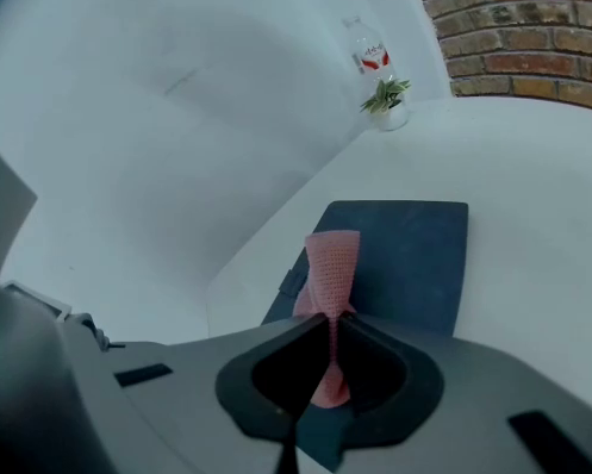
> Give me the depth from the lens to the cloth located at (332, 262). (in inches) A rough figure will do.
I'd estimate 4 inches.
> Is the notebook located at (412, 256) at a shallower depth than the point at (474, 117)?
Yes.
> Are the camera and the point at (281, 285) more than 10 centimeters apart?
Yes.
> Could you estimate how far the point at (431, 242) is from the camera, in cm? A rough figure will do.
Looks like 11 centimeters.
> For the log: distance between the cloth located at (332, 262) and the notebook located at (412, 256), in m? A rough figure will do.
Close to 0.06 meters.
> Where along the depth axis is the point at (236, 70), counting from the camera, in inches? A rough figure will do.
Roughly 11 inches.
